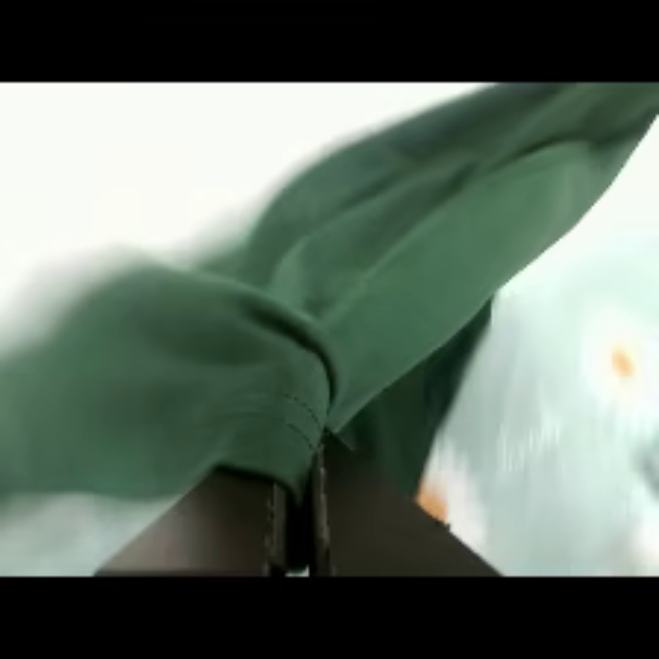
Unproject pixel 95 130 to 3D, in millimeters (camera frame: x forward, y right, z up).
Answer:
(547, -164, 163)

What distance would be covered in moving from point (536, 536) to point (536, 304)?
9.43 inches

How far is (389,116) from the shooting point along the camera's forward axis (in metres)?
0.699

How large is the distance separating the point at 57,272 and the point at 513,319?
44.3 centimetres

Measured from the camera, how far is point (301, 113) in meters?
0.646

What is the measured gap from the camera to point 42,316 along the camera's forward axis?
0.502 metres

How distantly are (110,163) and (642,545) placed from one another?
61.2cm

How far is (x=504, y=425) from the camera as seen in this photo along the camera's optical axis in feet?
2.202

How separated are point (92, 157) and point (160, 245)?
84 millimetres

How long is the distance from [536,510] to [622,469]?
12.9cm

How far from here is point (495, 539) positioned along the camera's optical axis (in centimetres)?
62.6

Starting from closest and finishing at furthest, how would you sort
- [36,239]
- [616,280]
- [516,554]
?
[36,239]
[516,554]
[616,280]

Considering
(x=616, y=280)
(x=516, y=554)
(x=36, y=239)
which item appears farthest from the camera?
(x=616, y=280)

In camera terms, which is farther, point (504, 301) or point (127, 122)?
point (504, 301)

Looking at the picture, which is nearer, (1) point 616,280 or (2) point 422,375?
(2) point 422,375

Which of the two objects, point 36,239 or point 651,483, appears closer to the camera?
point 36,239

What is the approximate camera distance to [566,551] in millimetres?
659

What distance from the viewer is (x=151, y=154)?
22.32 inches

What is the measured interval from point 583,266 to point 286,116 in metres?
0.385

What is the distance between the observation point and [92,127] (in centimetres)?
54.6

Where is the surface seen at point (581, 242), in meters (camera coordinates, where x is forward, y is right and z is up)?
(0.809, 0.314, 0.113)

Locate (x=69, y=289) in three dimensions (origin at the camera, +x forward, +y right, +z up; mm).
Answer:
(516, -174, 37)

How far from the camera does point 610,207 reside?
0.856 meters
